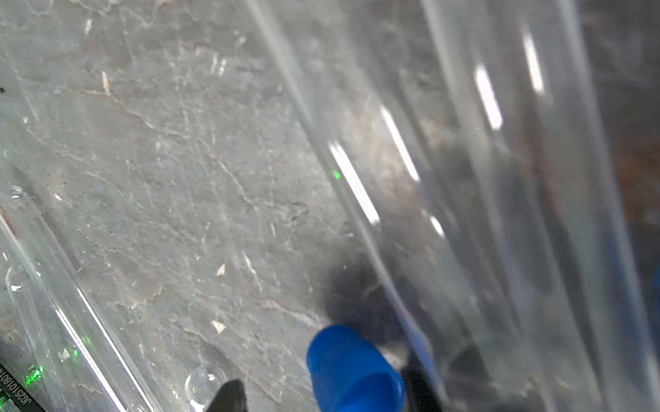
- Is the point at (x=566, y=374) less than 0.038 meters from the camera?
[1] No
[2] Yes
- 1
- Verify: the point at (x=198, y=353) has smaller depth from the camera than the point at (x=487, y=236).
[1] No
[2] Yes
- 1
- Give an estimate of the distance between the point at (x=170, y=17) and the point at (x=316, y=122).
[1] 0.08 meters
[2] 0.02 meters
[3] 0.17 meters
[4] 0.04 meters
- 4
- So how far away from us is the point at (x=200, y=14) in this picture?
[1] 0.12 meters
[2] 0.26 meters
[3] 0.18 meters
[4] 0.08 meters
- 4
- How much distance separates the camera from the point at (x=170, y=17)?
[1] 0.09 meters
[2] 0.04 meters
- 1
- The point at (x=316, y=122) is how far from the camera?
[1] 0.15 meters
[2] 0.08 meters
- 2
